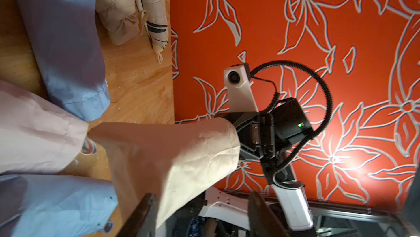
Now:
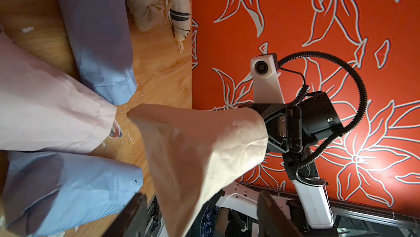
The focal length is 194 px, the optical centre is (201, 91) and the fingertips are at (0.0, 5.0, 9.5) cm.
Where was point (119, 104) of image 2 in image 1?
[90, 120]
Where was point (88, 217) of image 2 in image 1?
out of view
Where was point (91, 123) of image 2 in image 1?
[59, 142]
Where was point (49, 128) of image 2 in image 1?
[11, 150]
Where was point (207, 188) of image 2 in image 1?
[168, 202]
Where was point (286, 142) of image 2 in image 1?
[260, 149]
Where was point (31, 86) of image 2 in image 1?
out of view
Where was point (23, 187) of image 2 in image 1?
out of view
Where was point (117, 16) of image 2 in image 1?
[85, 33]
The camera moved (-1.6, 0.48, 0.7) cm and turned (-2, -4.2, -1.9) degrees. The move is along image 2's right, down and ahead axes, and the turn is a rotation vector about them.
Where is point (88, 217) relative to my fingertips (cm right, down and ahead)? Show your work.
Same point in image 1: out of view, so can't triangulate
Estimated depth ≈ 19.1 cm
Right of the camera ≈ -11.1 cm
Down from the camera ≈ 11.6 cm
From the fingertips = (right, down, depth) − fingertips = (-11.1, 11.6, 19.1) − (0.0, 5.0, 9.5) = (-11.1, 6.6, 9.6) cm
Between the fingers? no
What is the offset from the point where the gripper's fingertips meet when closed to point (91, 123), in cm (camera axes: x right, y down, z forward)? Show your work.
Same point in image 1: (59, 142)
Lens distortion: small
Without the rotation = (59, 142) rotated by (2, 4.2, 1.9) degrees = (79, 128)
Shift in x = 79 − 91 = -12 px
Pixels from centre = 79 − 201 = -122 px
Depth = (focal length × move right − pixels from centre × move ahead) ÷ shift = (194 × (-1.6) − (-122) × 0.7) ÷ (-12) = (-310.4 − (-85.4)) ÷ (-12) = -225 ÷ (-12) = 18.8 cm
Right of the camera ≈ -10.6 cm
Down from the camera ≈ 2.9 cm
From the fingertips = (right, down, depth) − fingertips = (-10.6, 2.9, 18.8) − (0.0, 5.0, 9.5) = (-10.6, -2.1, 9.3) cm
Between the fingers? no
